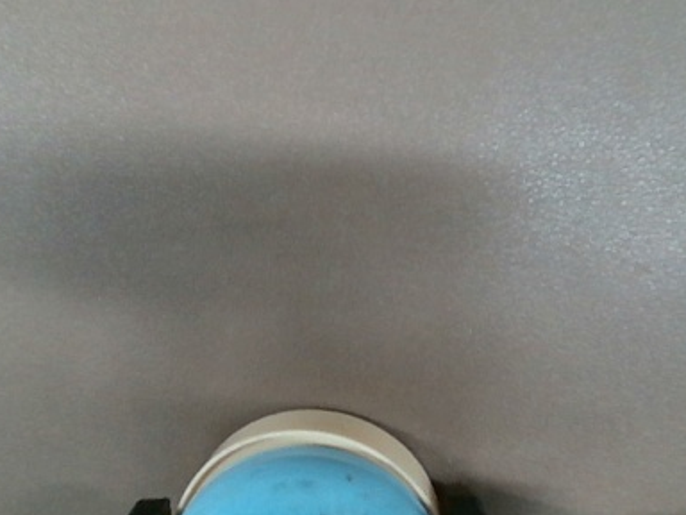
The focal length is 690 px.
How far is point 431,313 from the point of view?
15.1 centimetres

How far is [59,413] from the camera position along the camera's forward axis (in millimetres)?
163

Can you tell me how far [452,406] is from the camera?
152 mm

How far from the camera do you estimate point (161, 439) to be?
6.31 inches

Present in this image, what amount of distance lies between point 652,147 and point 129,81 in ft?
0.37

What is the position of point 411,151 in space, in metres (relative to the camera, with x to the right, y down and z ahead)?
(0.015, -0.023, 0.149)

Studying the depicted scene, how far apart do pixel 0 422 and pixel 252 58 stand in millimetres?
104

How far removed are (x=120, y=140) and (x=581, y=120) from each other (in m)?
0.10

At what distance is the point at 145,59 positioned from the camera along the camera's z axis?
15.4 centimetres

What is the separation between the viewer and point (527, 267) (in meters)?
0.15

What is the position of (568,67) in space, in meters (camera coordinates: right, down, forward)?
(0.047, -0.040, 0.144)

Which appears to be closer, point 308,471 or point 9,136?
point 308,471

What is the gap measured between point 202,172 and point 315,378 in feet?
0.17

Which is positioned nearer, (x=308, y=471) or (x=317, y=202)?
(x=308, y=471)

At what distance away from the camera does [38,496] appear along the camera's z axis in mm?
165

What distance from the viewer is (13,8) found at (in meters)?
0.16

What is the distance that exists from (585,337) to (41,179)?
126 millimetres

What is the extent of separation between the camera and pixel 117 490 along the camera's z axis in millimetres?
163

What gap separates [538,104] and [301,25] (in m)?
0.05

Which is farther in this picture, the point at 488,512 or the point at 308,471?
the point at 488,512

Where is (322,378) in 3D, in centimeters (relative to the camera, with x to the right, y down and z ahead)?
(-0.5, 2.7, 15.5)
